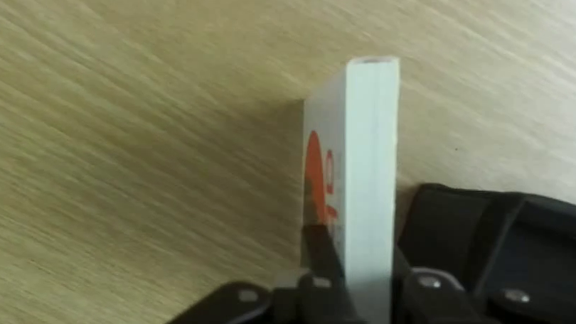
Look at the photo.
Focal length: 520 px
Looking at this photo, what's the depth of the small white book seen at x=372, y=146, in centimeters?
13.2
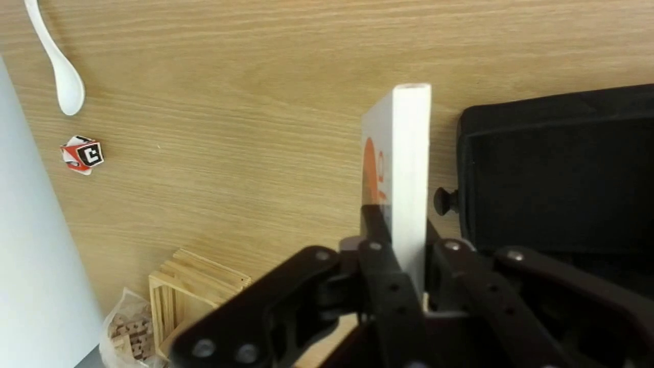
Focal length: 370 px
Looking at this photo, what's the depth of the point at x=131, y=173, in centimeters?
47.7
